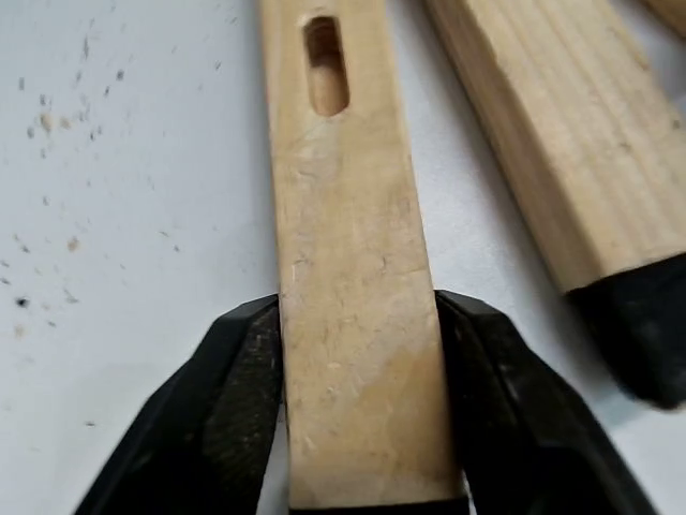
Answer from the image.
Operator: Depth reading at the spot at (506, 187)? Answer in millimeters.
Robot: about 108mm
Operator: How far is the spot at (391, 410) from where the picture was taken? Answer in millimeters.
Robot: about 72mm
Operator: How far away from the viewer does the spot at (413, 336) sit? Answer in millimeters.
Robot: about 76mm
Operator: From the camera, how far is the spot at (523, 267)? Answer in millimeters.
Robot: about 102mm
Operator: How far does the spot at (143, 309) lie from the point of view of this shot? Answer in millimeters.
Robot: about 105mm
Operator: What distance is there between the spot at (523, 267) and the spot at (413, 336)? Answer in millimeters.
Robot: about 50mm
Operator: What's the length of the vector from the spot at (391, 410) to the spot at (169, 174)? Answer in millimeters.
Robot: about 108mm
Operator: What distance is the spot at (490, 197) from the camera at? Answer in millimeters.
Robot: about 108mm
